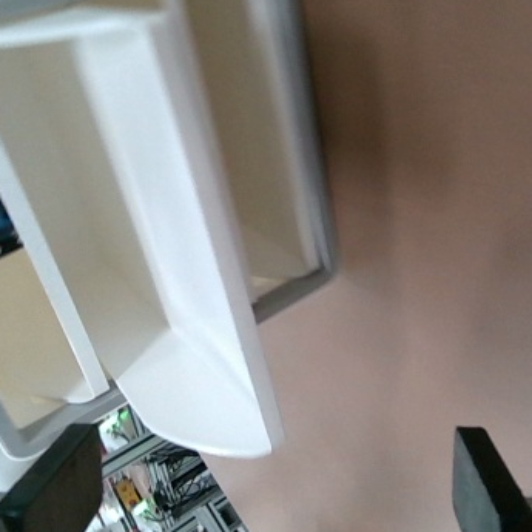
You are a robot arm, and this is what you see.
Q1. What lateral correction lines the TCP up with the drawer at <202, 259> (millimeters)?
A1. left: 53

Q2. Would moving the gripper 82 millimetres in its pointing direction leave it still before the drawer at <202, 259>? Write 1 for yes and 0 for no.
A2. 1

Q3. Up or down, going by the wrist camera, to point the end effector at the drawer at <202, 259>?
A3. up

